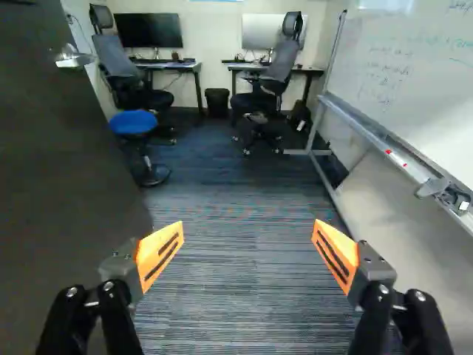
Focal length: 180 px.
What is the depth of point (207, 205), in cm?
143.5
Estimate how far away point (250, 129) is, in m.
2.614
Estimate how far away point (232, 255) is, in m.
1.121
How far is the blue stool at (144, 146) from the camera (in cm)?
137.5
